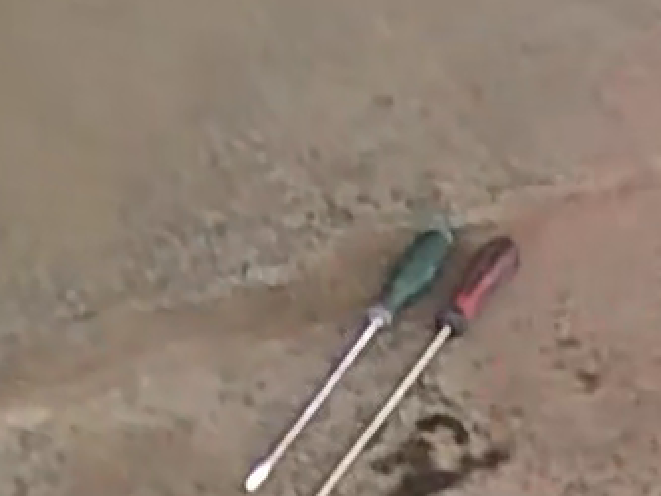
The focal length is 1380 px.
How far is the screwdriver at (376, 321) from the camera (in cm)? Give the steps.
Edge pixels: (443, 223), (259, 489)
True size parallel to the image plane ≈ 26.6 cm
Size in pixels = √((443 - 259)² + (489 - 223)²) = 323 px
Distance = focal length × true size / size in pixels = 1380 × 26.6 / 323 = 113.6 cm
